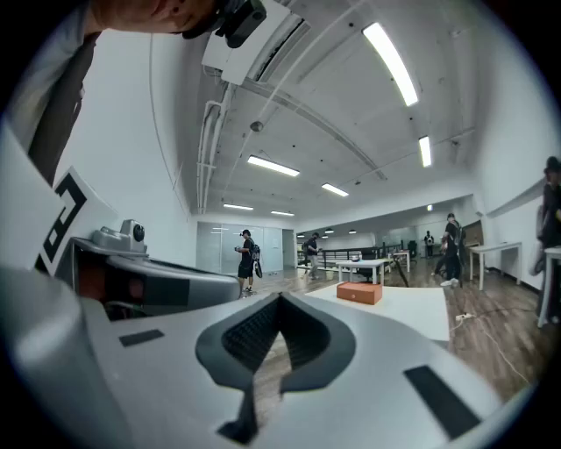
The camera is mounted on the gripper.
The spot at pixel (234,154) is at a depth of 3.23 meters.
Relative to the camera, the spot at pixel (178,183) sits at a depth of 2.24 meters.
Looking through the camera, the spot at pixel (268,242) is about 6.65 meters away.
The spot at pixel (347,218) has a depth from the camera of 5.20 meters.
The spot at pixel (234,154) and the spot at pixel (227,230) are 3.53 meters apart.
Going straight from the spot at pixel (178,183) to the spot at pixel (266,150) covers 2.25 meters.
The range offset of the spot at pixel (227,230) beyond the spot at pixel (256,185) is 0.78 meters.
